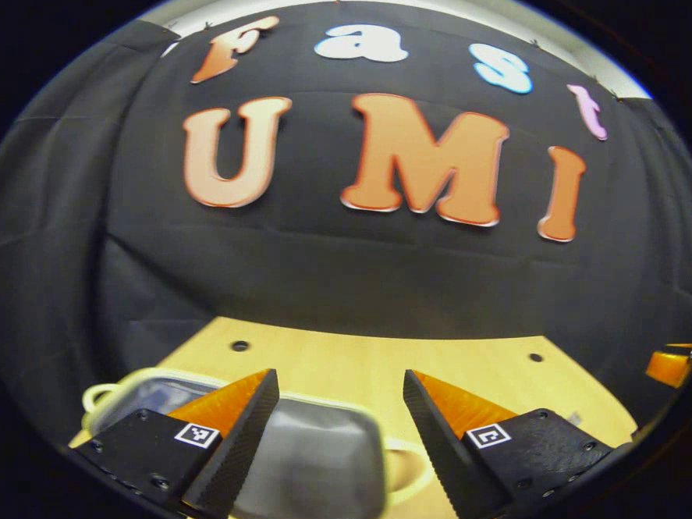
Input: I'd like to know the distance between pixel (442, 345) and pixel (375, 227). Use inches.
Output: approx. 17.8 inches
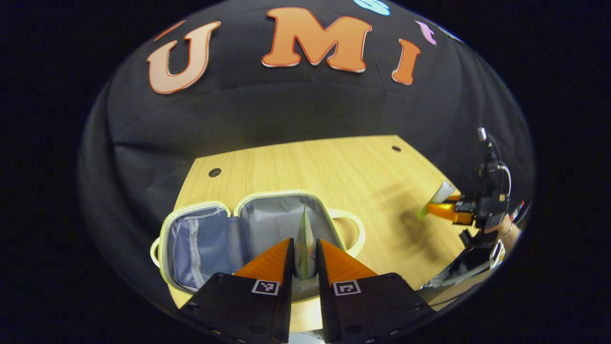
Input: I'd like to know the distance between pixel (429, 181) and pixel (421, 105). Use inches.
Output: approx. 20.9 inches
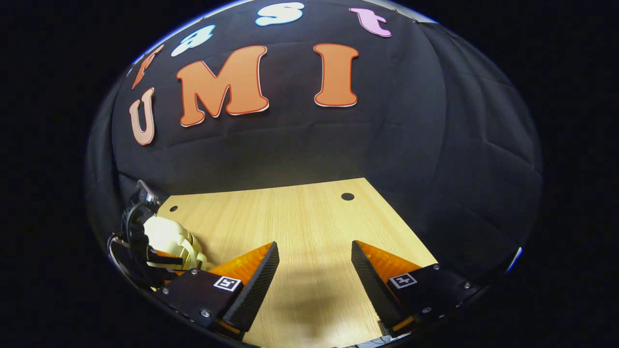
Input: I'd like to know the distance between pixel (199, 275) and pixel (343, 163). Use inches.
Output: approx. 24.8 inches
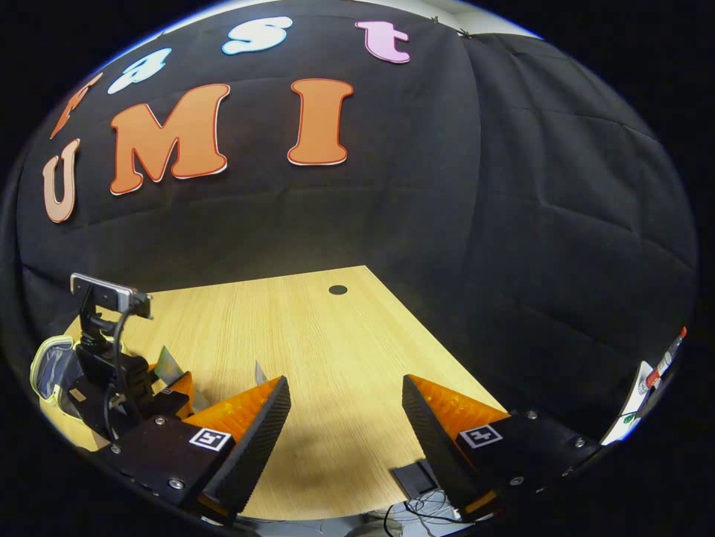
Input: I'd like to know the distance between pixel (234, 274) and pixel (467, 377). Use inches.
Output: approx. 26.3 inches
